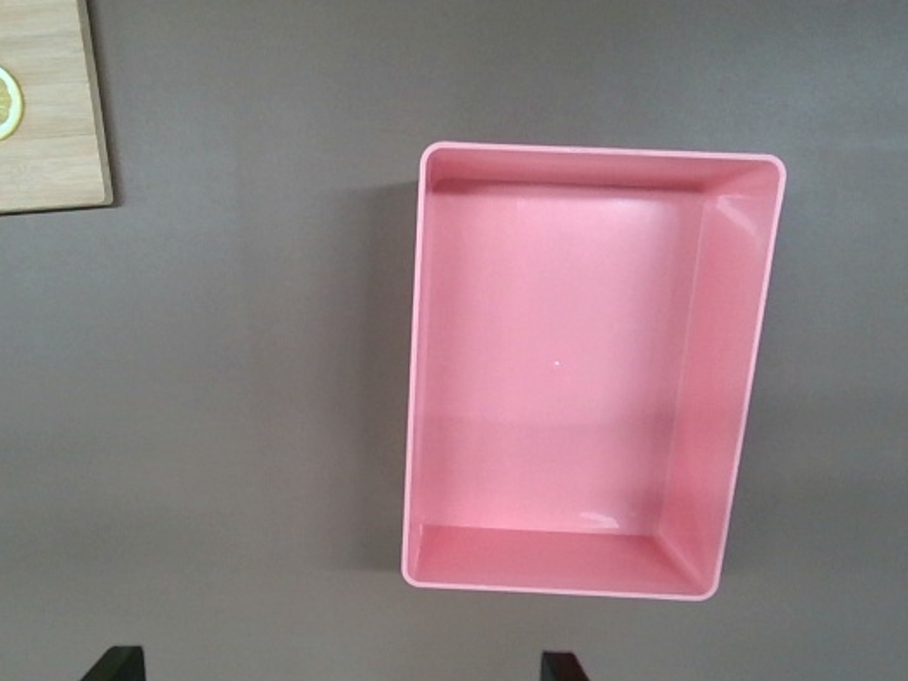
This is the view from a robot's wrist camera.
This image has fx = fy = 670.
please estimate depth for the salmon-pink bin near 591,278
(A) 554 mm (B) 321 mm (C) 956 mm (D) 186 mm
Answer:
A
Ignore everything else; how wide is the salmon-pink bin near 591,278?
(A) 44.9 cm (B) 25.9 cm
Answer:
B
